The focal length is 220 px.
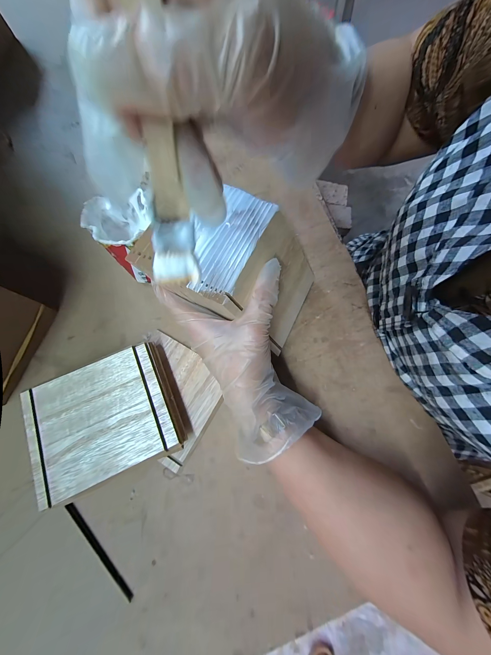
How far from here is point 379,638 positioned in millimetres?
188

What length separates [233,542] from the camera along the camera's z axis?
20.5cm

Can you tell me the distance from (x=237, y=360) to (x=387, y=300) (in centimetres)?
14.5

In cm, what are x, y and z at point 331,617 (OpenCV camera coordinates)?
(7.4, 24.8, 19.1)

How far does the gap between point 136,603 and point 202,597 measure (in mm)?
56

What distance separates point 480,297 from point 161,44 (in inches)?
7.63

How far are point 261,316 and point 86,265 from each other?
9.20 inches

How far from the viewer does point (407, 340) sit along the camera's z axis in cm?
17.5

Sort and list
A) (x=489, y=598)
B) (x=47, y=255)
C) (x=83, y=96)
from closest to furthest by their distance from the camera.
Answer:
(x=83, y=96)
(x=489, y=598)
(x=47, y=255)

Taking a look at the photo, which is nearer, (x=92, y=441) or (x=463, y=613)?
(x=463, y=613)

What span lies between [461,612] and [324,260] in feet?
0.99

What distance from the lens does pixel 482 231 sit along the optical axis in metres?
0.12

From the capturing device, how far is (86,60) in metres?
0.07

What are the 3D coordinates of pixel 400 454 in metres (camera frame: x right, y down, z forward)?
(0.157, 0.128, 0.226)

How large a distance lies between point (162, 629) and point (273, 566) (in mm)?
104

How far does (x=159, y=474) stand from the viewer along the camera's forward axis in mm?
223

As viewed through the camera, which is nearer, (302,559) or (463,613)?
(463,613)

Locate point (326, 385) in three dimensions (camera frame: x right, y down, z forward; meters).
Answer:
(0.089, 0.064, 0.246)

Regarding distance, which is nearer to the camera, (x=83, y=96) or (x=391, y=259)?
(x=83, y=96)

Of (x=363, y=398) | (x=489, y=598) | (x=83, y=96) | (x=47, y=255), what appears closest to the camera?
(x=83, y=96)

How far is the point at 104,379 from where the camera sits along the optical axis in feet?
0.71

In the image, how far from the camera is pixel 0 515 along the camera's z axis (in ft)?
1.01

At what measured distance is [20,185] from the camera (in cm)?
32.0
